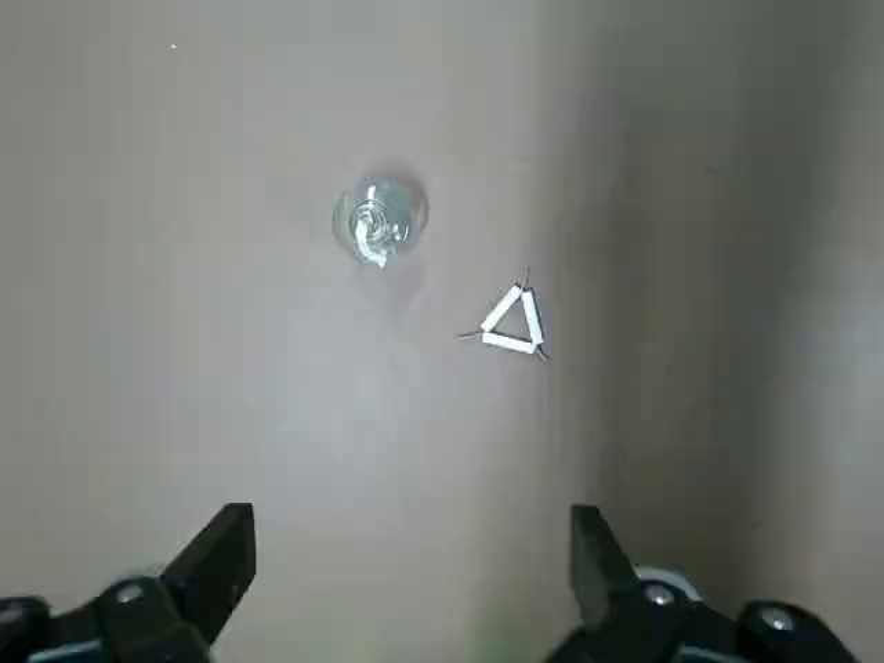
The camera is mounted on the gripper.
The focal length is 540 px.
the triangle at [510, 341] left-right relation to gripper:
Right.
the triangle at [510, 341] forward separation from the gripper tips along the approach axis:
416 mm.
